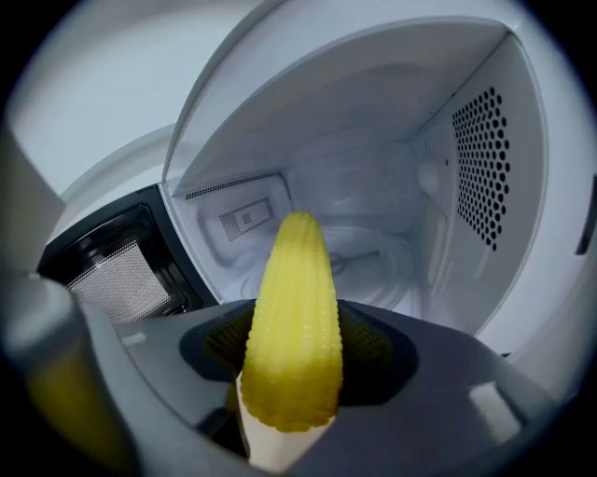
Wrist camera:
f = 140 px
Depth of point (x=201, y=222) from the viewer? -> about 7.7 inches
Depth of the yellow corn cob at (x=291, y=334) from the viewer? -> about 2.4 inches
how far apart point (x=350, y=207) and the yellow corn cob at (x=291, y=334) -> about 11.8 inches
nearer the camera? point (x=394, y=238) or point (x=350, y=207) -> point (x=394, y=238)
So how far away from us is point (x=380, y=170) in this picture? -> about 9.4 inches
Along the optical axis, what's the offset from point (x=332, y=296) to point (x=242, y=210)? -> about 8.0 inches
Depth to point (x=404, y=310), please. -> about 4.5 inches
